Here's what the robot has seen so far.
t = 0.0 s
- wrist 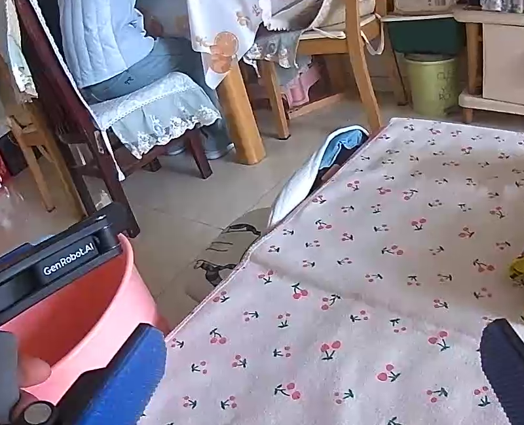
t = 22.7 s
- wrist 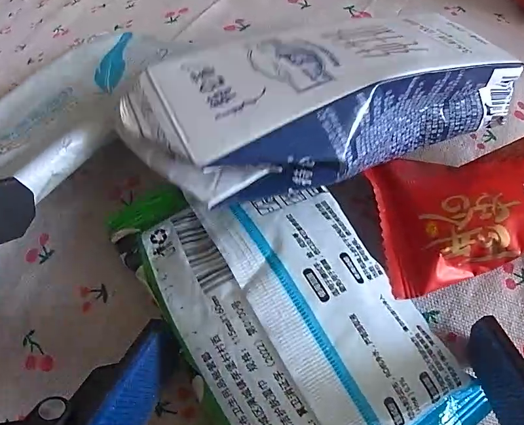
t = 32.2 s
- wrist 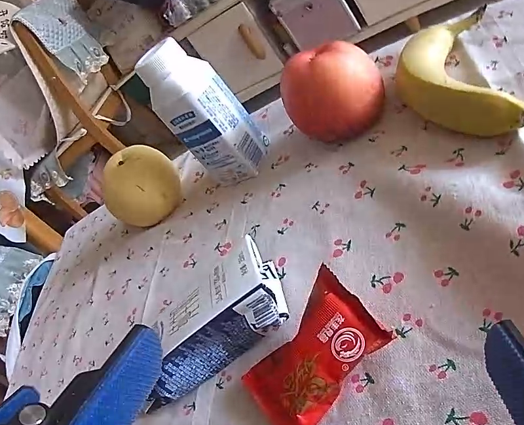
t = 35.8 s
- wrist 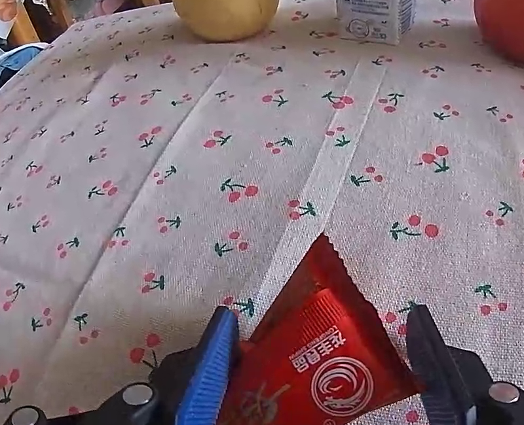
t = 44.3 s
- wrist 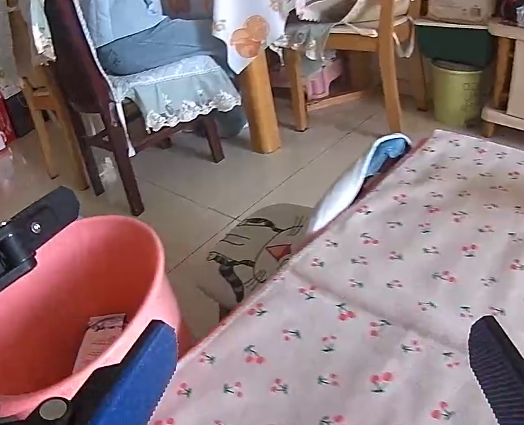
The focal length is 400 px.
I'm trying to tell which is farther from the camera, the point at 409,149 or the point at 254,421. point at 409,149
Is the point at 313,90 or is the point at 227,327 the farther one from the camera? point at 313,90
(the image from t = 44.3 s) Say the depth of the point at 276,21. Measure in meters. 1.23
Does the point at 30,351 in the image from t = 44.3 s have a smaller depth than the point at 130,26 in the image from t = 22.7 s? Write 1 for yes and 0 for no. 0
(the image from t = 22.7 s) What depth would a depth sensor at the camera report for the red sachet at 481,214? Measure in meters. 0.11
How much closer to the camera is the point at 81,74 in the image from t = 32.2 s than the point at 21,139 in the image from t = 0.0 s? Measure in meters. 0.37
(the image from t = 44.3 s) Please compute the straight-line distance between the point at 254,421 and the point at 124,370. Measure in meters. 0.18
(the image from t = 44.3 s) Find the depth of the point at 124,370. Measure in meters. 0.09
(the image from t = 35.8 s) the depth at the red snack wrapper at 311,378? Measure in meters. 0.10
